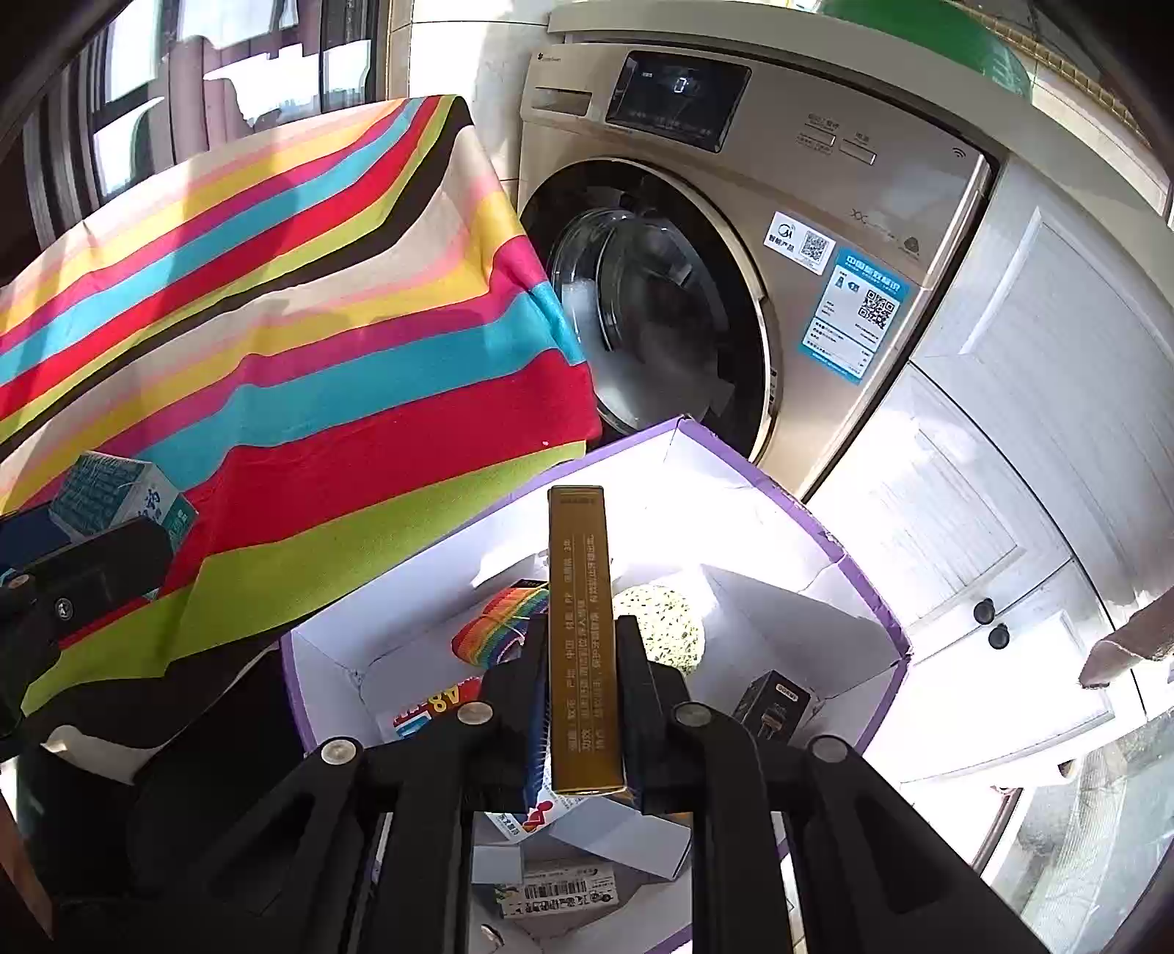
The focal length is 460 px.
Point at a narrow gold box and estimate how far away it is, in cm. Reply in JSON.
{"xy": [585, 693], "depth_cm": 9.1}
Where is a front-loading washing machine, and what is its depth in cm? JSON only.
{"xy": [748, 233], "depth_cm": 33.4}
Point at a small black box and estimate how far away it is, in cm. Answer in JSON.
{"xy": [772, 707], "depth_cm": 26.9}
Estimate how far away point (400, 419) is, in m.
0.240
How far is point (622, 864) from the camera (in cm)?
20.9
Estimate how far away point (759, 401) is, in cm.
39.6
